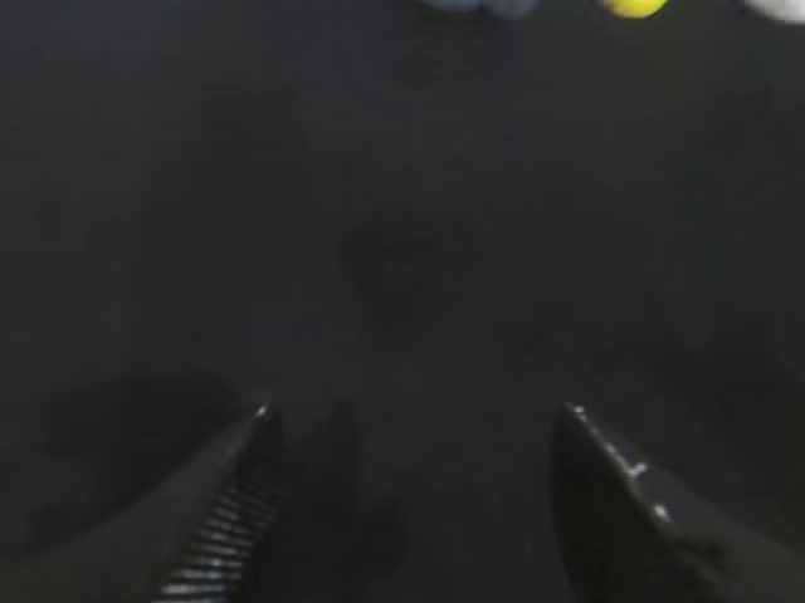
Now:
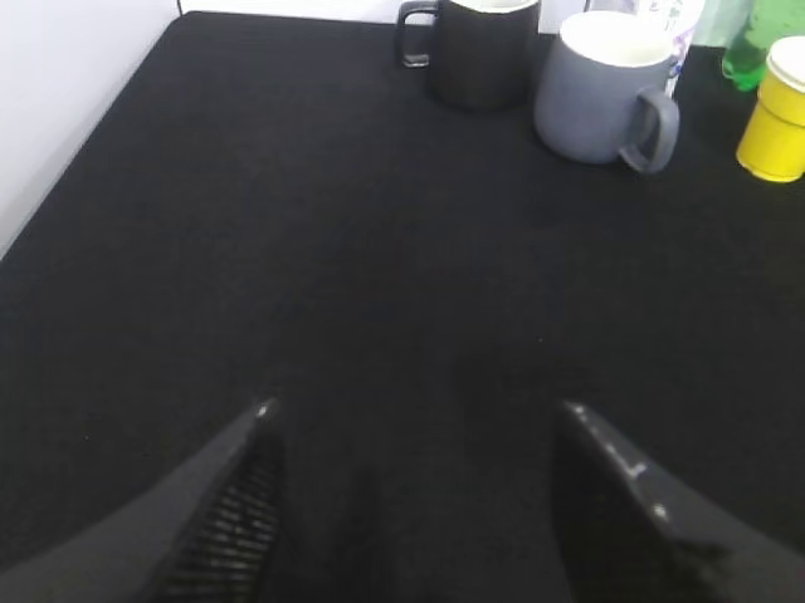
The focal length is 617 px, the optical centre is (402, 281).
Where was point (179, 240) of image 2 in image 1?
out of view
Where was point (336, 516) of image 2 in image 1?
[232, 414]
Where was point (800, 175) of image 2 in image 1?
[657, 8]
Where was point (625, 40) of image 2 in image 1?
out of view
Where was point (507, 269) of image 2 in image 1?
[378, 140]
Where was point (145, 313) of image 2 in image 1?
out of view
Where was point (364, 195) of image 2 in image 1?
[213, 71]
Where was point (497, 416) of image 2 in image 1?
[382, 292]
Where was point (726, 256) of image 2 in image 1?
[590, 102]
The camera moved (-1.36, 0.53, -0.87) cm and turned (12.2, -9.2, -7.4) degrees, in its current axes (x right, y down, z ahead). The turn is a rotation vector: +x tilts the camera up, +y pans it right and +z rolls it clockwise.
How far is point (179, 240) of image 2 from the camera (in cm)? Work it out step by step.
Same point in image 1: out of view, so can't triangulate
Depth: about 39.4 cm
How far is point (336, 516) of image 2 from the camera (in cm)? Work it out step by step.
Same point in image 1: (232, 414)
Lens distortion: small
With the camera's turn undone = (232, 414) rotated by (-12.2, 9.2, 7.4) degrees = (303, 535)
Shift in x = 303 - 336 = -33 px
Pixels from centre = 303 - 402 = -99 px
Depth = (focal length * move right - pixels from centre * move ahead) / shift = (617 * (-1.36) - (-99) * (-0.87)) / (-33) = (-839.12 - 86.13) / (-33) = -925.25 / (-33) = 28.0 cm
